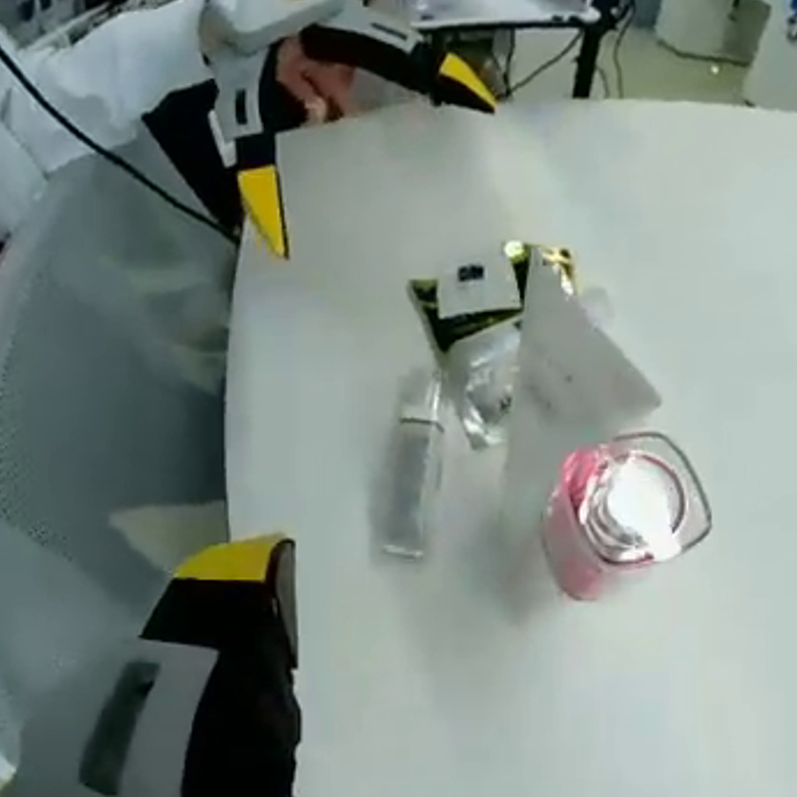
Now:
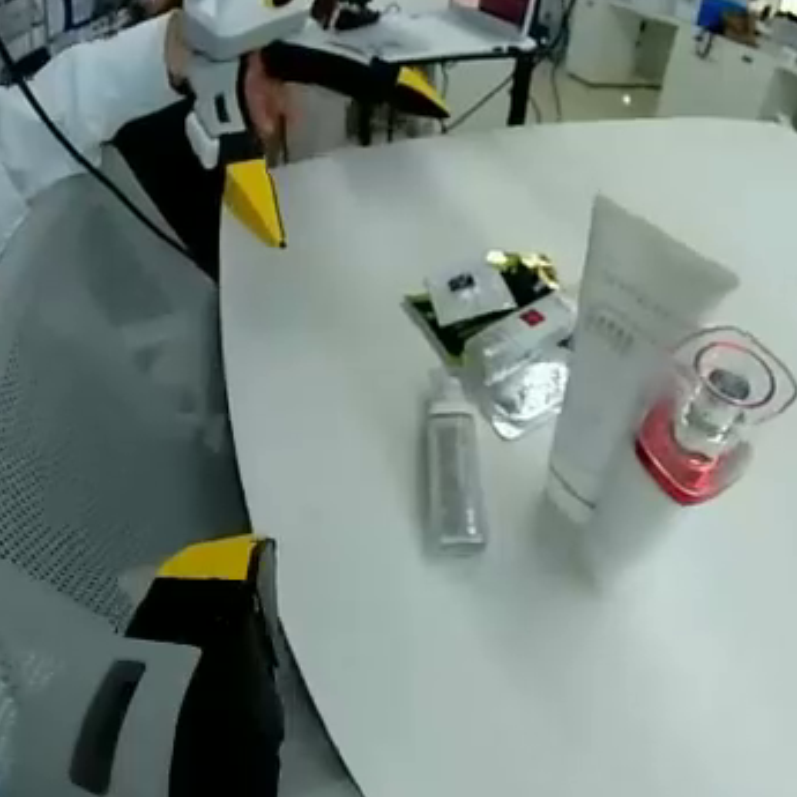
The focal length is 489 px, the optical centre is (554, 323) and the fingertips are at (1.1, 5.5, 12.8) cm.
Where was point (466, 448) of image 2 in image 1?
[427, 458]
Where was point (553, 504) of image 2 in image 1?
[503, 526]
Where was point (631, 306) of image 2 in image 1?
[560, 383]
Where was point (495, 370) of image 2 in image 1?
[478, 378]
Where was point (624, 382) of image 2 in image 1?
[551, 450]
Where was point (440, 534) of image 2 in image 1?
[385, 542]
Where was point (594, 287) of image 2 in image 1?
[531, 358]
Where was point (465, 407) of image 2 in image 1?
[438, 414]
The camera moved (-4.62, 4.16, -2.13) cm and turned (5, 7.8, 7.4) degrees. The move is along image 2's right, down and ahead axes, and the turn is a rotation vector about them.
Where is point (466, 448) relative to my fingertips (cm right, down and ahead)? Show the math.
Match in image 1: (427, 458)
Lens distortion: small
Corrected for the turn = (427, 458) rotated by (-5, -7.8, -7.4) degrees = (371, 534)
Disparity in x = 371 − 466 = -95 px
Pixels from centre = 371 − 554 = -183 px
Depth = (focal length × move right − pixels from centre × move ahead) ÷ disparity = (489 × (-4.62) − (-183) × (-2.13)) ÷ (-95) = (-2259.18 − 389.79) ÷ (-95) = -2648.97 ÷ (-95) = 27.9 cm
Right of the camera ≈ -5.2 cm
Down from the camera ≈ 7.3 cm
From the fingertips = (right, down, depth) − fingertips = (-5.2, 7.3, 27.9) − (1.1, 5.5, 12.8) = (-6.3, 1.8, 15.1) cm
Would closing now pinch that exact spot? no
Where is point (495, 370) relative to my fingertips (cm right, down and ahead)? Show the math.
Match in image 1: (478, 378)
Lens distortion: small
Corrected for the turn = (478, 378) rotated by (-5, -7.8, -7.4) degrees = (417, 438)
Disparity in x = 417 − 495 = -78 px
Pixels from centre = 417 − 554 = -137 px
Depth = (focal length × move right − pixels from centre × move ahead) ÷ disparity = (489 × (-4.62) − (-137) × (-2.13)) ÷ (-78) = (-2259.18 − 291.81) ÷ (-78) = -2550.99 ÷ (-78) = 32.7 cm
Right of the camera = (x − centre x) × depth ÷ focal length = (495 − 554) × 32.7 ÷ 489 = -3.9 cm
Down from the camera = (y − centre y) × depth ÷ focal length = (370 − 323) × 32.7 ÷ 489 = 3.1 cm
From the fingertips = (right, down, depth) − fingertips = (-3.9, 3.1, 32.7) − (1.1, 5.5, 12.8) = (-5.0, -2.4, 19.9) cm
Would closing now pinch that exact spot? no
